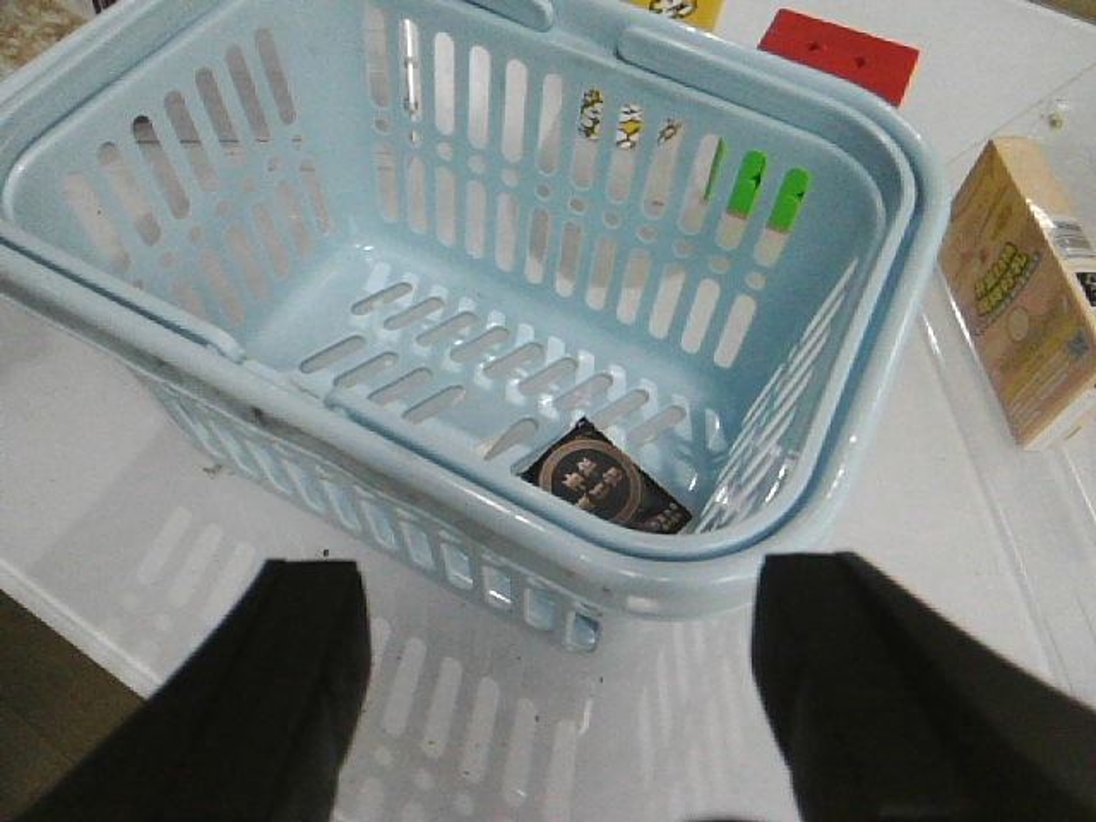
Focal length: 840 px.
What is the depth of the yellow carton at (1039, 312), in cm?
48.0
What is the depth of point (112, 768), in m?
0.074
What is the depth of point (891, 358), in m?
0.258
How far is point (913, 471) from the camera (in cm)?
45.3
